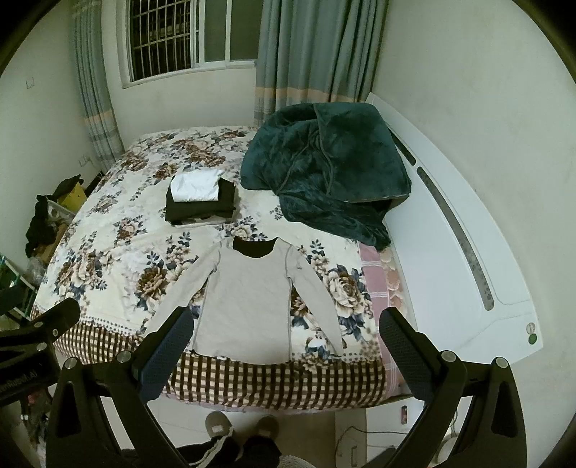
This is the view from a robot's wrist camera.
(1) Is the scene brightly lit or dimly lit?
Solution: The scene is brightly lit.
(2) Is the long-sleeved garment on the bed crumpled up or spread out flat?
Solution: Spread out flat
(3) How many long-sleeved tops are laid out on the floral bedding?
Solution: One
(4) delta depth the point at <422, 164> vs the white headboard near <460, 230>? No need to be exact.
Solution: About 193 mm.
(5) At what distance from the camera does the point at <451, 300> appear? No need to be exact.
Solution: About 497 mm.
